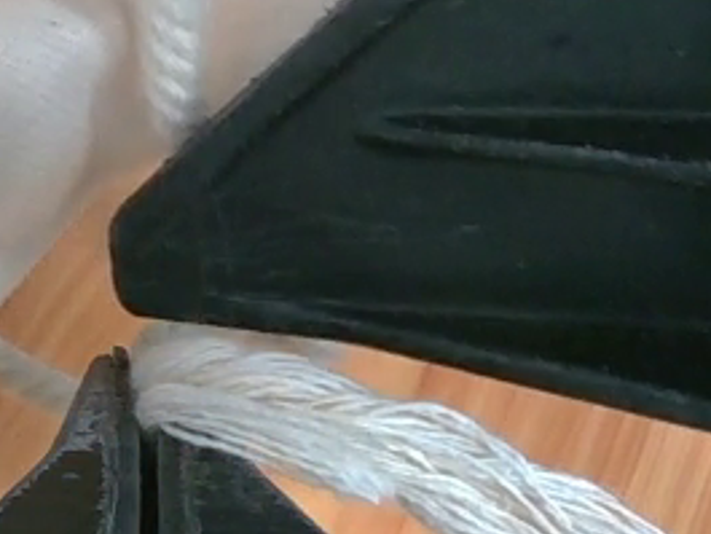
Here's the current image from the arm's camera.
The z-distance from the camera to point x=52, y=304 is 23.0 cm.
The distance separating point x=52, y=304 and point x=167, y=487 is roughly 13.8 cm.
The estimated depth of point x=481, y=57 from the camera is 11.3 cm.
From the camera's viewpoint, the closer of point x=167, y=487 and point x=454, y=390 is point x=167, y=487.
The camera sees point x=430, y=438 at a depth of 11.1 cm.
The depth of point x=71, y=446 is 10.8 cm.
